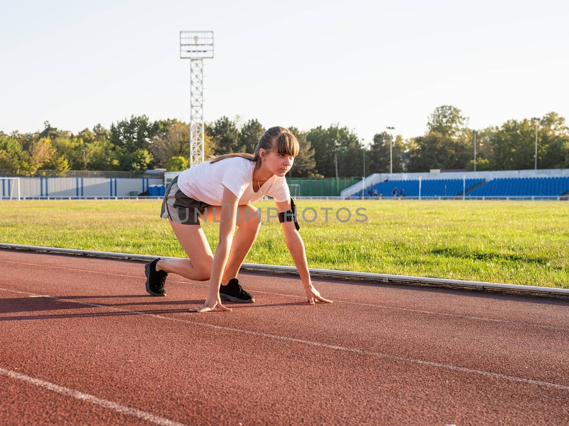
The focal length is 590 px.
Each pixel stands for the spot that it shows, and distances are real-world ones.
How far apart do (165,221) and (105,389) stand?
55.6 ft

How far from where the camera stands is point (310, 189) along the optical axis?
72475mm

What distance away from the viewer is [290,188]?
71288 mm

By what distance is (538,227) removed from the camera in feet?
54.9

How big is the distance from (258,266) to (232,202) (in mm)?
3924

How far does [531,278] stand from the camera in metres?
7.91

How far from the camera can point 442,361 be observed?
4.22m

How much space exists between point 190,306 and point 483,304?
313 centimetres

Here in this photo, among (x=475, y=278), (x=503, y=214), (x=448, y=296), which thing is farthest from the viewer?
(x=503, y=214)

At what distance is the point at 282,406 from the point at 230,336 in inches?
60.7

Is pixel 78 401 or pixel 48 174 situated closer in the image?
pixel 78 401

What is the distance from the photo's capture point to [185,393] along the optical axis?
3481mm

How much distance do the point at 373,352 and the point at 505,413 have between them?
4.18 feet

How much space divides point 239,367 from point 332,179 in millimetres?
69827

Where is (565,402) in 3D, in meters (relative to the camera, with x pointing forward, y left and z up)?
(3.47, -1.63, -1.10)

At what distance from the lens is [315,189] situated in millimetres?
72552

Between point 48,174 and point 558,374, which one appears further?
point 48,174

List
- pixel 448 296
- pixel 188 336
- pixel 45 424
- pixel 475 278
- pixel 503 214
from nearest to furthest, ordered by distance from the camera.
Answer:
pixel 45 424
pixel 188 336
pixel 448 296
pixel 475 278
pixel 503 214

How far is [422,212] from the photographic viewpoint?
90.8 feet

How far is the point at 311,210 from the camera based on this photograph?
30.1 meters

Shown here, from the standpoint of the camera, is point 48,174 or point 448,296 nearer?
point 448,296

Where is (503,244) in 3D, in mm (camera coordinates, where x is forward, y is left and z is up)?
(11860, -4345, -621)

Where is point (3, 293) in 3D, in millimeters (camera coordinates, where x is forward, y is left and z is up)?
(6627, 3184, -912)
